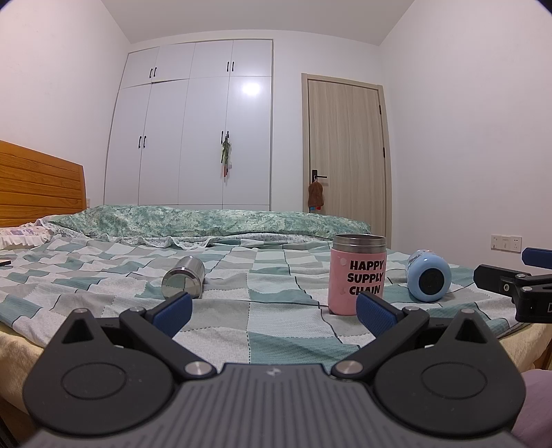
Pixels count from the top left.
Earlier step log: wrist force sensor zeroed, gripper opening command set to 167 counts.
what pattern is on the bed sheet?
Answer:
It has a patchwork of pale and green-grey blocks with thin stripes.
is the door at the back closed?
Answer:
Yes, it's closed.
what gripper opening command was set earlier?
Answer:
It was set to 167 counts.
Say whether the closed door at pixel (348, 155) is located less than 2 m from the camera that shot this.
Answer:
no
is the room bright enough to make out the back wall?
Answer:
Yes, the room is well lit and the back wall is clearly visible.
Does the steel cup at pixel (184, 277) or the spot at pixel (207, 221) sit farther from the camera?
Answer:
The spot at pixel (207, 221) is the more distant one.
